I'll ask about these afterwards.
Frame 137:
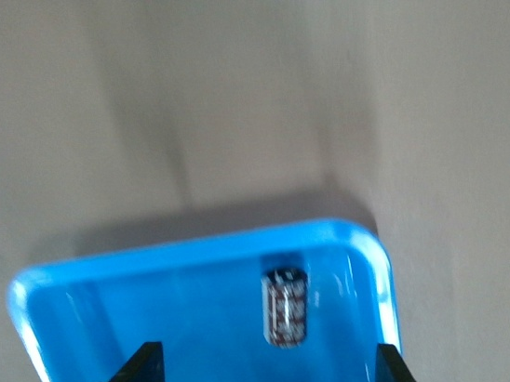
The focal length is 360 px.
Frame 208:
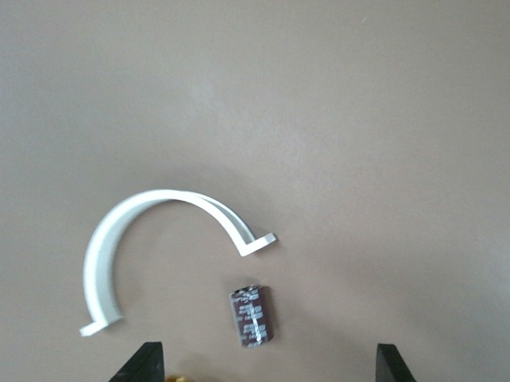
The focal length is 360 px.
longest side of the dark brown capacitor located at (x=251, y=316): 5 cm
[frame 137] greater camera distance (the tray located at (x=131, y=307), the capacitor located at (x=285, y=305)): The tray
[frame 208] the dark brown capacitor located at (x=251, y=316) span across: 3 cm
